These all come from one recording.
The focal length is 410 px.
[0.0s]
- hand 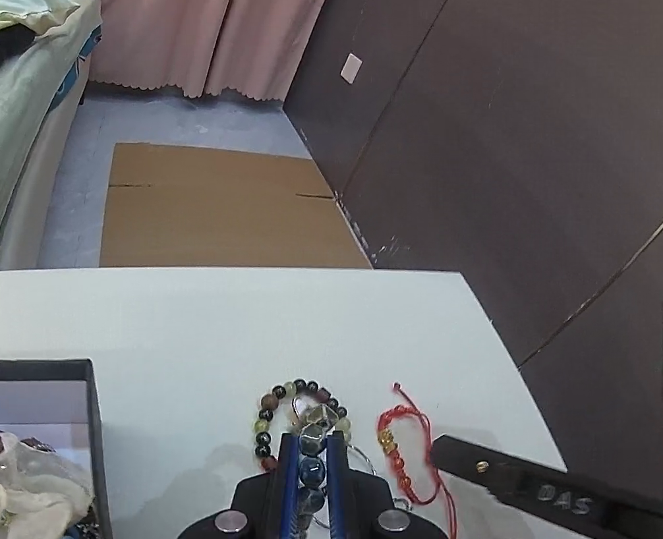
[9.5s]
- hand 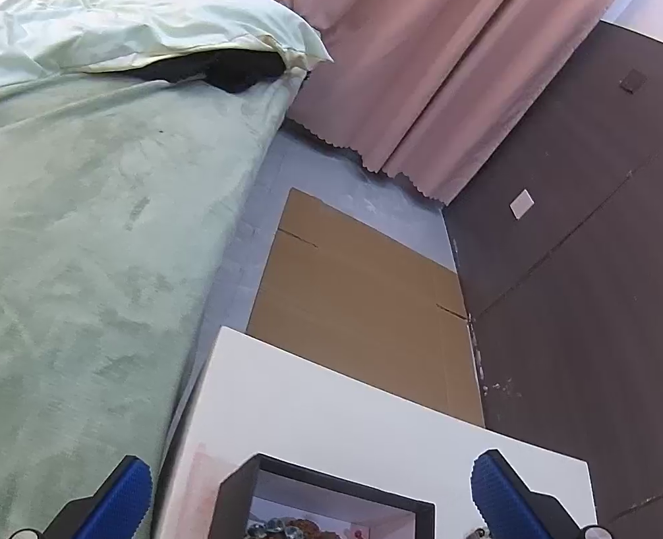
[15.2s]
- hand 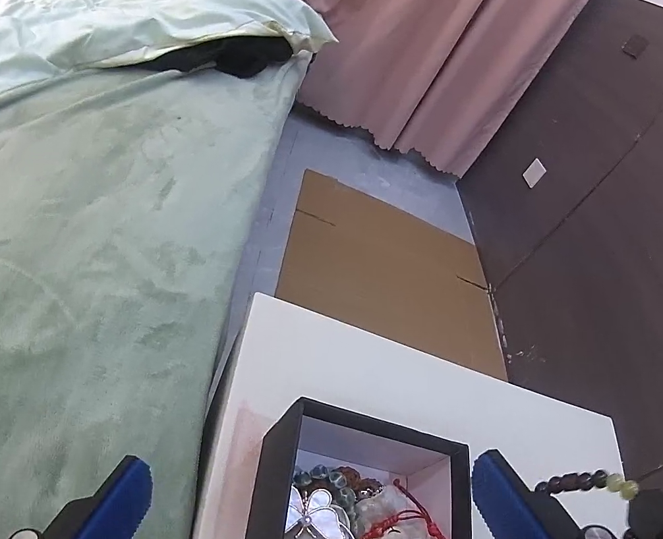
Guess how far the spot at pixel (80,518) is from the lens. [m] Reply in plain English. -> From where the picture was taken, the spot at pixel (80,518) is about 0.063 m away.
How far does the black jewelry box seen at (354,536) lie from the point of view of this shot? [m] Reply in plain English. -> The black jewelry box seen at (354,536) has a depth from the camera of 0.169 m.
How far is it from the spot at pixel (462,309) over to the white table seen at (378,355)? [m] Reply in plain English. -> The distance separating the spot at pixel (462,309) and the white table seen at (378,355) is roughly 0.952 m.
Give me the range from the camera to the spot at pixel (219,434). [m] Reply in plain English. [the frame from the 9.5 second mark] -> The image puts the spot at pixel (219,434) at a depth of 0.218 m.
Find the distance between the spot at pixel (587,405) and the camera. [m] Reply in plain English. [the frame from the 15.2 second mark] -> The spot at pixel (587,405) appears at a camera distance of 0.769 m.
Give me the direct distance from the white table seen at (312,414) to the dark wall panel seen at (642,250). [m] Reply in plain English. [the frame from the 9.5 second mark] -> The dark wall panel seen at (642,250) lies at a distance from the white table seen at (312,414) of about 0.934 m.
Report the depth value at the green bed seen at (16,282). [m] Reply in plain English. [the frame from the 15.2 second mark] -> From where the picture was taken, the green bed seen at (16,282) is about 0.212 m away.
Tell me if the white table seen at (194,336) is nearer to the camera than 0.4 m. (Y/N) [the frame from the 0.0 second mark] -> Y
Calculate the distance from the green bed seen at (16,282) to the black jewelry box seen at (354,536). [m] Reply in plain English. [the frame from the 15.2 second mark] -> A string stretched from the green bed seen at (16,282) to the black jewelry box seen at (354,536) would measure 0.263 m.
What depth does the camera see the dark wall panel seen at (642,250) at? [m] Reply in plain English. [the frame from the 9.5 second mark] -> The distance between the lens and the dark wall panel seen at (642,250) is 0.771 m.
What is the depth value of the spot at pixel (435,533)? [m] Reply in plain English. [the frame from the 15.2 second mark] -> The image puts the spot at pixel (435,533) at a depth of 0.169 m.
